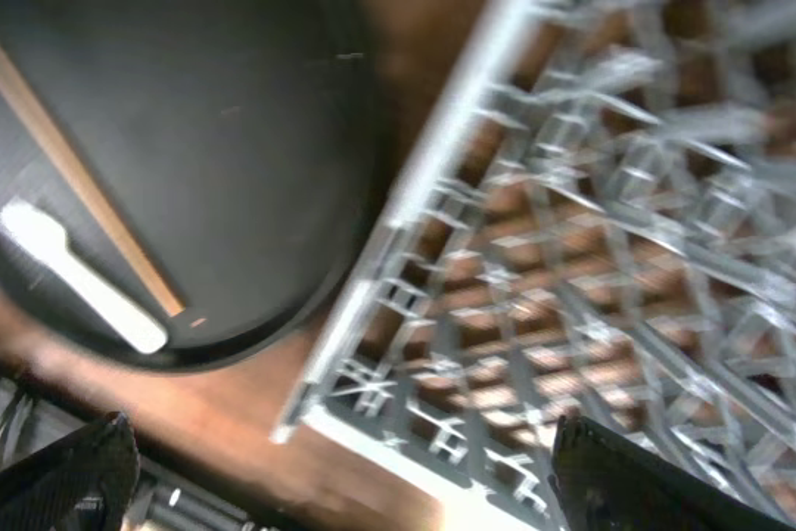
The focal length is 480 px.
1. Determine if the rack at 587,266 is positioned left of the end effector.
No.
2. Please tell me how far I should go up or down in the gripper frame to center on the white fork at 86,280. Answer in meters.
0.101m down.
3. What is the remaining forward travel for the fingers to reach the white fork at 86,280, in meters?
0.271m.
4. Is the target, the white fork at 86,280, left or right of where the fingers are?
Left.
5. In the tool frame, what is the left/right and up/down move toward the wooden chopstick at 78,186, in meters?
0.210m to the left; 0.027m down.
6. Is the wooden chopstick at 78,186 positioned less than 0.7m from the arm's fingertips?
Yes.
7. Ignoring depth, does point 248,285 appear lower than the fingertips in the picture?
No.
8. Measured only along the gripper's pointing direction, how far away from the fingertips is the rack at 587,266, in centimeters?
20.6cm.
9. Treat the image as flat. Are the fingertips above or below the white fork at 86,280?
Below.
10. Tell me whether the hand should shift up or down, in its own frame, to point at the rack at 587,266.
Down.
